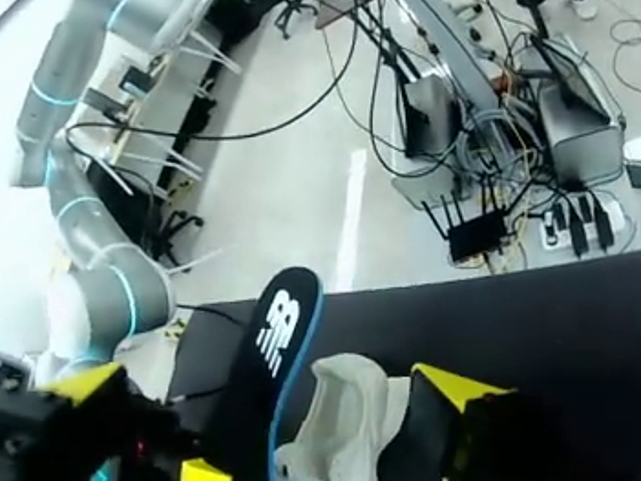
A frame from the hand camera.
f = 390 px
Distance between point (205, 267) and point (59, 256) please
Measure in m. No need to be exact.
about 1.3 metres

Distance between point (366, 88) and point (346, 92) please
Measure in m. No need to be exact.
about 0.2 metres

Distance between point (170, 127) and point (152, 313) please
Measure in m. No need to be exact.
about 3.8 metres

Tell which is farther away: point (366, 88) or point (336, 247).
point (366, 88)

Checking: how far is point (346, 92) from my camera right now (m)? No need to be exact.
about 2.3 metres

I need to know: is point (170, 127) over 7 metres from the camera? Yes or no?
no

